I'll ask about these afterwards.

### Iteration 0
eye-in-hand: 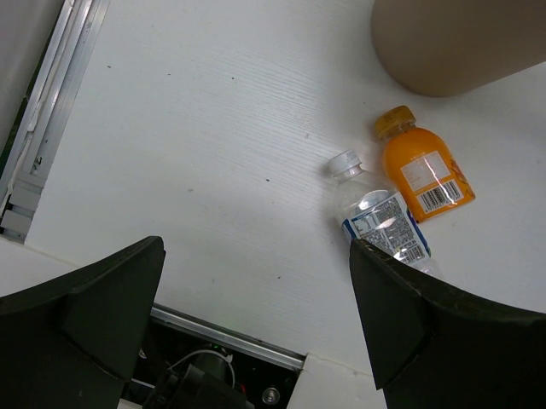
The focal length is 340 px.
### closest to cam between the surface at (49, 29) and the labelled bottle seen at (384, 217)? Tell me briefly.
It looks like the labelled bottle seen at (384, 217) is nearer.

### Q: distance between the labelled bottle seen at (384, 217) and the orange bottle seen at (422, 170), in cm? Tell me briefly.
Close to 5.8 cm.

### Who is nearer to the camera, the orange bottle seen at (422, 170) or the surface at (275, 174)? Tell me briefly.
The nearer one is the orange bottle seen at (422, 170).


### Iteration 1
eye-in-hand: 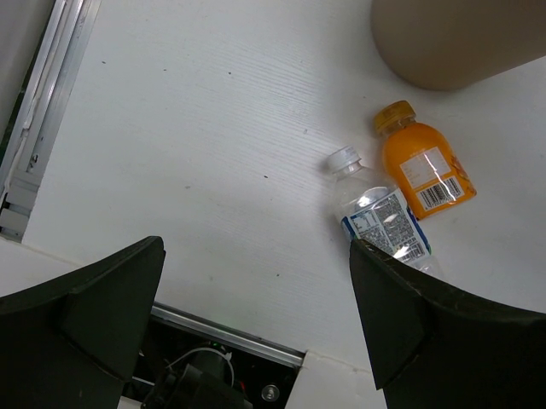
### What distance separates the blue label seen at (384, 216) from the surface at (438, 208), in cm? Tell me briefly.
It's about 4.9 cm.


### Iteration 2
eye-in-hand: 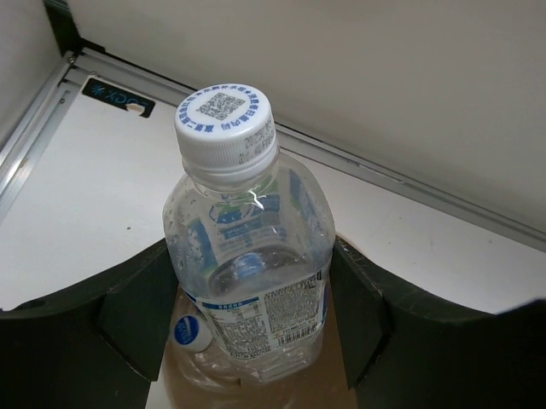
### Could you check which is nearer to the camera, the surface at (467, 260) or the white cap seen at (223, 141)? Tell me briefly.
The white cap seen at (223, 141) is nearer.

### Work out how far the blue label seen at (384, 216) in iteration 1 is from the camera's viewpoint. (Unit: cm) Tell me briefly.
Roughly 31.0 cm.

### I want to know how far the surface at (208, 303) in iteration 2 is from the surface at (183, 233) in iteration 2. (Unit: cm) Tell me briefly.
It's about 2.8 cm.

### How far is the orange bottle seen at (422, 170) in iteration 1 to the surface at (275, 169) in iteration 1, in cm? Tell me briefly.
Around 14.8 cm, point to point.

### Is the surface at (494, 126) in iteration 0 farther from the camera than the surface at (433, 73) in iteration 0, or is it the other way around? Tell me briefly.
That's the surface at (494, 126) in iteration 0.

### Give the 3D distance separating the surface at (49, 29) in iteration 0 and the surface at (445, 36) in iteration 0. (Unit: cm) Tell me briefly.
About 43.1 cm.

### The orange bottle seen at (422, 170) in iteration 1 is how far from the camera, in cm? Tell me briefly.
Approximately 30.9 cm.

